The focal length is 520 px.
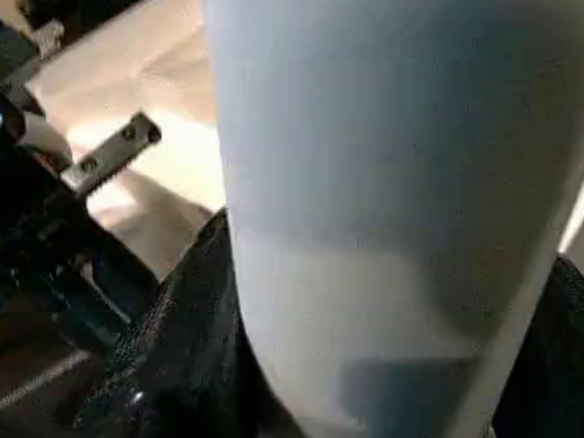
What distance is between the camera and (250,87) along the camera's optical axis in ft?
0.164

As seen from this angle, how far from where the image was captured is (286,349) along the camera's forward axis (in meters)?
0.067

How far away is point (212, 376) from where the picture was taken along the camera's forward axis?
0.214ft

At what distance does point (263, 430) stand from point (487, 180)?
0.053 m

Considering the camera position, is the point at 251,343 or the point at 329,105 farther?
the point at 251,343

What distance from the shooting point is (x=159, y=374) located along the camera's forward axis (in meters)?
0.064

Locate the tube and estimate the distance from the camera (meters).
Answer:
(404, 133), 0.047 meters

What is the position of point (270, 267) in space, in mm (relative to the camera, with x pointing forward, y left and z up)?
(61, 2, -6)

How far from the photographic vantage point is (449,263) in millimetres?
55

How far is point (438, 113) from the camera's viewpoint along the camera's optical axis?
0.148 ft

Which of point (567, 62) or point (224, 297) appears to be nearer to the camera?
point (567, 62)

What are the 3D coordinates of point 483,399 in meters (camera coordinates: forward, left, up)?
(0.071, -0.026, -0.025)

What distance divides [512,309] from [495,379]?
0.044 ft

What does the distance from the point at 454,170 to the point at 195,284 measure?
42mm

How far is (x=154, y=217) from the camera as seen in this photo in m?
0.298

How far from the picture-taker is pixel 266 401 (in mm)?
76
